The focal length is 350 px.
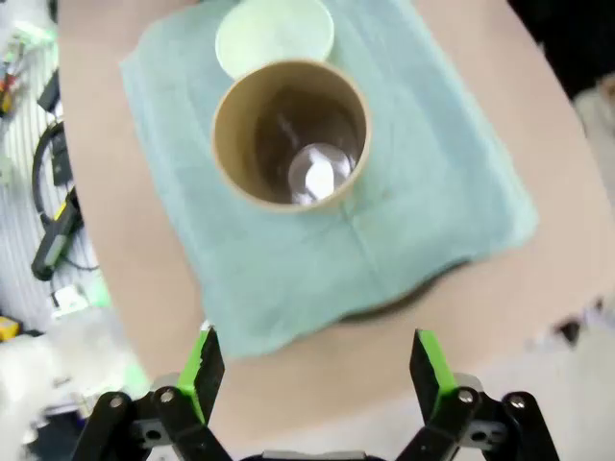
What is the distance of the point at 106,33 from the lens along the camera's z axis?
0.38 meters

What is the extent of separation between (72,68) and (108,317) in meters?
0.41

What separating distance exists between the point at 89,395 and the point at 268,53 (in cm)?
55.9

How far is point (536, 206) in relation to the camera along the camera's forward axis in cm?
30.7

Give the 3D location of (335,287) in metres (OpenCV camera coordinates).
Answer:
(0.023, 0.047, 0.330)

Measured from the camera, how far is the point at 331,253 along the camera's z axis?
333mm

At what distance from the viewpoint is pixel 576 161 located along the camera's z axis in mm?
299

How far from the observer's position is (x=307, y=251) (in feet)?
1.10

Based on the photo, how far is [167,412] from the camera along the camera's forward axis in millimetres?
84

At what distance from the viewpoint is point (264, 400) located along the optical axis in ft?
1.17

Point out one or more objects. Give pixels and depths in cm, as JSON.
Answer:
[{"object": "tan cup", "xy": [290, 134], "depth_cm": 27.7}]

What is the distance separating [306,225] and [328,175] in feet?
0.18

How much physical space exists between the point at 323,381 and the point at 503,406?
0.28 metres

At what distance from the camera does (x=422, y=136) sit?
1.042 ft

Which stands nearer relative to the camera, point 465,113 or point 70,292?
point 465,113

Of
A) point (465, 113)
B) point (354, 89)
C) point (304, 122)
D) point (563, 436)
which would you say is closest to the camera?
point (354, 89)

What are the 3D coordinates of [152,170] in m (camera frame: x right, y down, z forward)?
(-0.181, -0.078, 0.362)

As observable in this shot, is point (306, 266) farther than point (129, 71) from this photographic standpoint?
No
